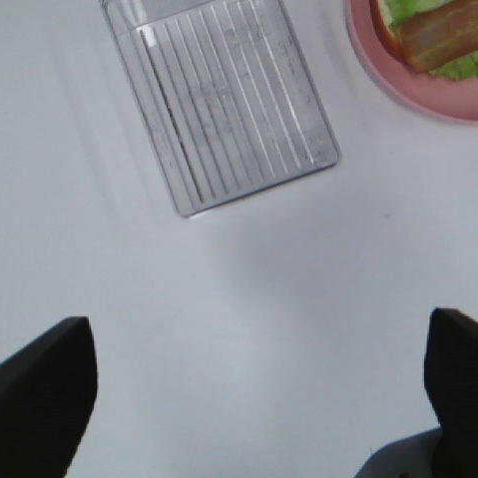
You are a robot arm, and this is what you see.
(1) How far is the bacon strip @ (449, 32) in front of your fingers, counting only the gripper's forward direction?
1) 12 in
2) 5 in
3) 18 in
4) 8 in
Solution: 1
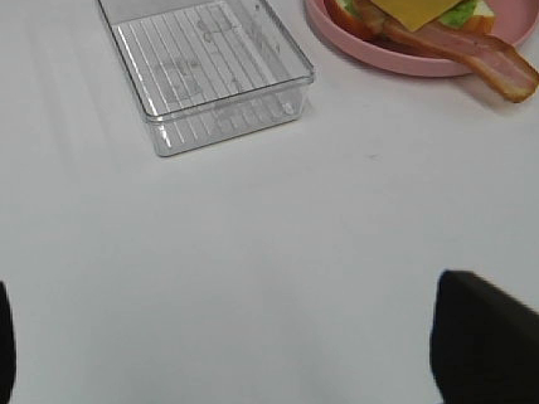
(2) How far is the bacon strip @ (486, 54) in front of your fingers, counting only the gripper's forward direction?
1) 15 in
2) 7 in
3) 3 in
4) 2 in
Solution: 1
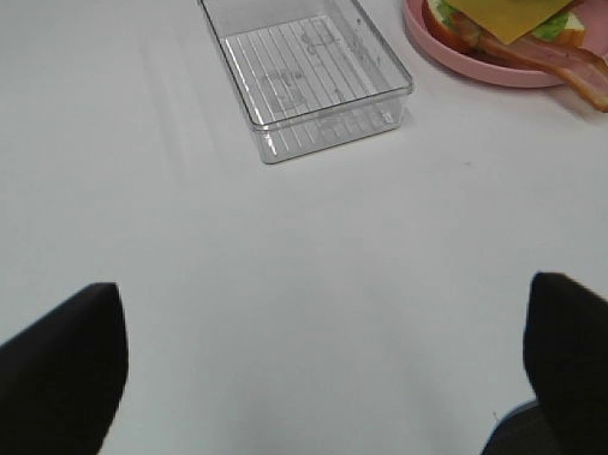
(3) How far is the bacon @ (577, 66) in front of your fingers, counting only the gripper's forward direction?
1) 26 in
2) 15 in
Solution: 2
